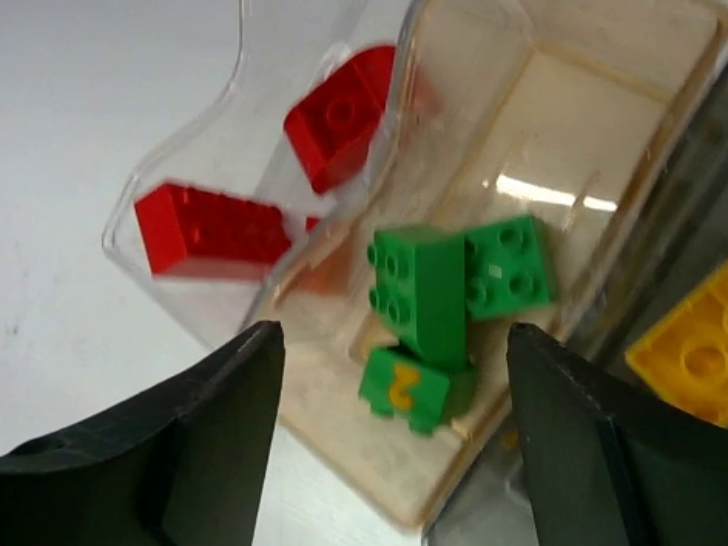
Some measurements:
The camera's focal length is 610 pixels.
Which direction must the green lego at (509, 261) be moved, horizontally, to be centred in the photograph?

Left.

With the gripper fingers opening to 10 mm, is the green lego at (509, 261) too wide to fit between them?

Yep.

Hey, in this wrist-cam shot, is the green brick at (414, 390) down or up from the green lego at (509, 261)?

Down.

